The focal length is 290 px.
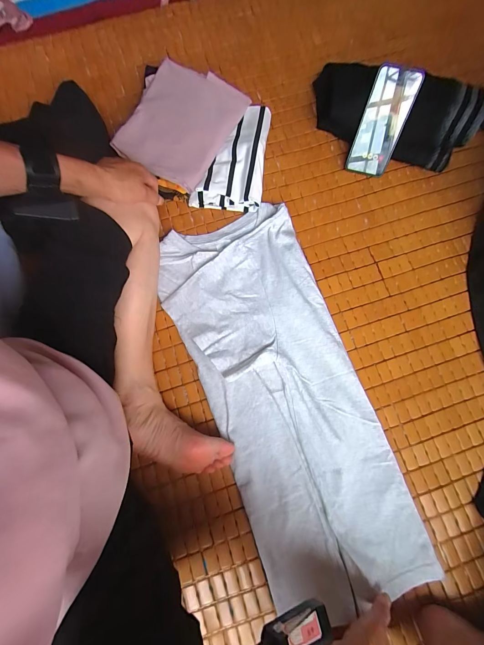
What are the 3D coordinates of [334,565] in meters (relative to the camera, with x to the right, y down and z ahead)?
(0.136, 0.356, 0.425)

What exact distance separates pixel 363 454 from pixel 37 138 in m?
0.809

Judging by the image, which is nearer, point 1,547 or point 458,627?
point 1,547

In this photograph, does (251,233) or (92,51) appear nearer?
(251,233)

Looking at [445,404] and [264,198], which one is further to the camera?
[264,198]

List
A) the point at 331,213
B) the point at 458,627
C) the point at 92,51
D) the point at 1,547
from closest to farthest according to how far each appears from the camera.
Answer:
the point at 1,547, the point at 458,627, the point at 331,213, the point at 92,51

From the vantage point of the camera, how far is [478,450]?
0.477 m

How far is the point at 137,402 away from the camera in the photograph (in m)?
0.444

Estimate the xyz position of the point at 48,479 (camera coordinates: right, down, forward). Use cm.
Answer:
(-13.7, 11.1, 20.6)

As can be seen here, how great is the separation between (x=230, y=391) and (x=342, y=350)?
203 mm

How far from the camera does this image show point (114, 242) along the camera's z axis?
425 mm

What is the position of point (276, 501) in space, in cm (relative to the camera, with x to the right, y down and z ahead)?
(5.3, 27.6, 44.7)

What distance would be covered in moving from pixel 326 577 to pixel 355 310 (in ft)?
1.357

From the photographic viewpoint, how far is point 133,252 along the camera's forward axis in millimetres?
450

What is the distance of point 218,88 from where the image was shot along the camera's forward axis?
58.2cm

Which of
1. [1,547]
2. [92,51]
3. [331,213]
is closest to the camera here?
[1,547]

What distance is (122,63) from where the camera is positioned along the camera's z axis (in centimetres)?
66.8

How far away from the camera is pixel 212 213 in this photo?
567mm

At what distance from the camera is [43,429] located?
22.3 centimetres

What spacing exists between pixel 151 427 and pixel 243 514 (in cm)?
19.8

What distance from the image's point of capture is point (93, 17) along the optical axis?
2.278 feet

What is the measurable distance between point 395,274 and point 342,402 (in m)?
0.266

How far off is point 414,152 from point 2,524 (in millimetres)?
765
